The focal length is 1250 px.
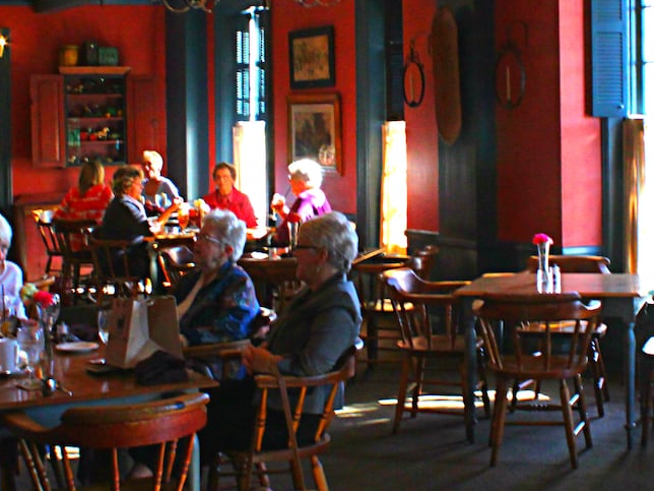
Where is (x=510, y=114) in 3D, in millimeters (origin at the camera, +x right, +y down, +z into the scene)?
(1255, -895, 8445)

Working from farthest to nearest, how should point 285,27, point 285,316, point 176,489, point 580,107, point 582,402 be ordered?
point 285,27 → point 580,107 → point 582,402 → point 285,316 → point 176,489

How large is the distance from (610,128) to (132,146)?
7806mm

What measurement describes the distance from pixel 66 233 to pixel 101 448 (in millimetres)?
7009

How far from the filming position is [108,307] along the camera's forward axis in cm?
555

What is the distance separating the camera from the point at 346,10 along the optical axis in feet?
37.3

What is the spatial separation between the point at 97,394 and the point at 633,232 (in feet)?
15.4

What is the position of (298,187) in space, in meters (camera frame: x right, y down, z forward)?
(-0.22, -0.46, 9.84)

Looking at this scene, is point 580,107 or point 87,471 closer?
point 87,471

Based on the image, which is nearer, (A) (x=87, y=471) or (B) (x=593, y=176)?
(A) (x=87, y=471)

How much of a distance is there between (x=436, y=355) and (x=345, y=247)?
6.25 ft

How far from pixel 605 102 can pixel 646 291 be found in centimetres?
131

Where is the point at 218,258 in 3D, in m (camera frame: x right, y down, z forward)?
(-0.46, 0.05, 5.44)

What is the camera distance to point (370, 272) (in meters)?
8.29

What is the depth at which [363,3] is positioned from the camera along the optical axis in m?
11.0

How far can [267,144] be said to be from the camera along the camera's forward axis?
43.8 ft

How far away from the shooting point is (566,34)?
26.1 feet

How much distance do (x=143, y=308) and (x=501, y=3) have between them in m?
4.60

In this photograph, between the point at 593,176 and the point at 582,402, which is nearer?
the point at 582,402

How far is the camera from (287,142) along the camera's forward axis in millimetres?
12572

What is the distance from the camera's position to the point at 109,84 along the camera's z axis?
14.6 m

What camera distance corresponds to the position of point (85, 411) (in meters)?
3.89

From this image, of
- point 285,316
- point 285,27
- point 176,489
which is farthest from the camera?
point 285,27
